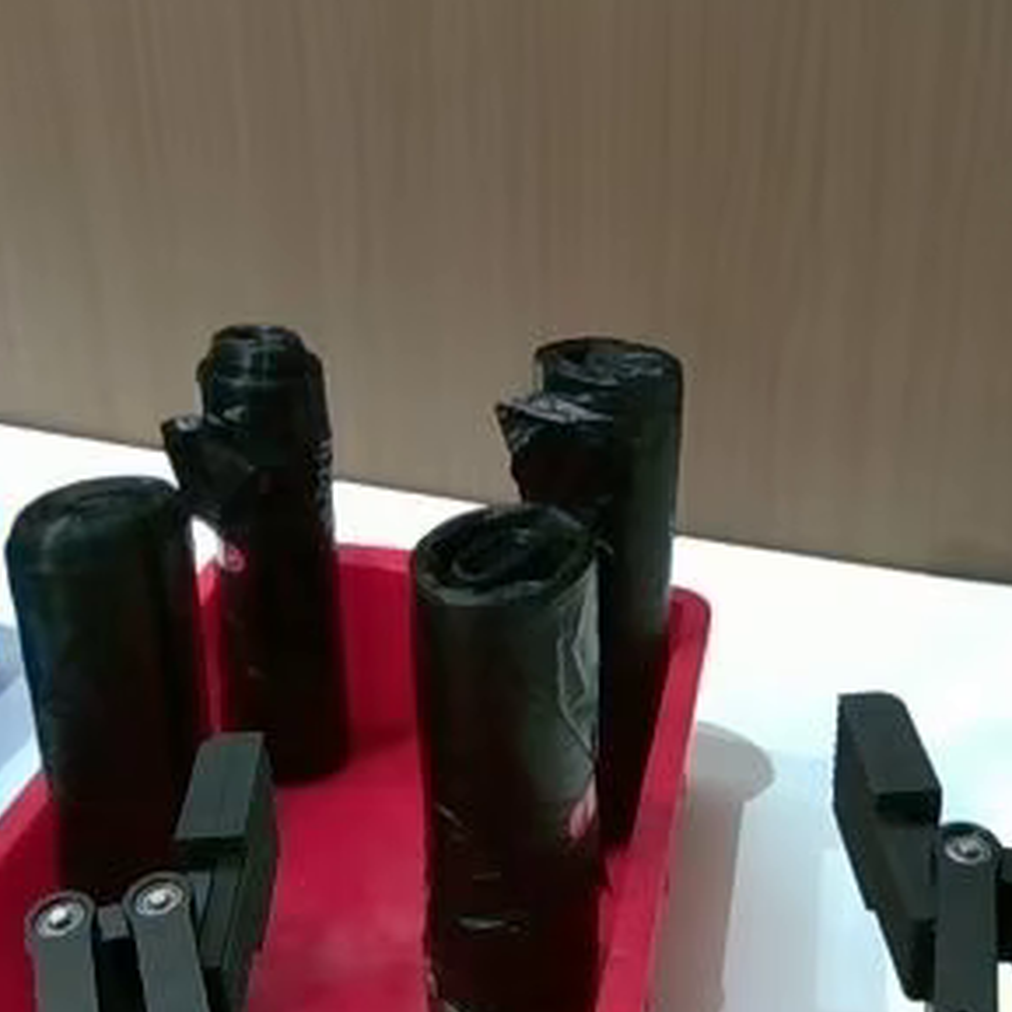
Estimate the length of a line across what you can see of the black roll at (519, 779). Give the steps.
True span ≈ 4.1 cm
Opposite edges: (423, 781), (591, 779)
Span in pixels = √((591 - 423)² + (781 - 779)²) = 168 px
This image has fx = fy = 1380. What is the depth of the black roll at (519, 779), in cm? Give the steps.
Distance = focal length × true span / span in pixels = 1380 × 4.1 / 168 = 33.7 cm
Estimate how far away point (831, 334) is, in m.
0.591
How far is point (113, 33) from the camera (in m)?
0.650
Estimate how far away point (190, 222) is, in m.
0.675
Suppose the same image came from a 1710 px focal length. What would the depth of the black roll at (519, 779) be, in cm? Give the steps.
Distance = focal length × true span / span in pixels = 1710 × 4.1 / 168 = 41.7 cm
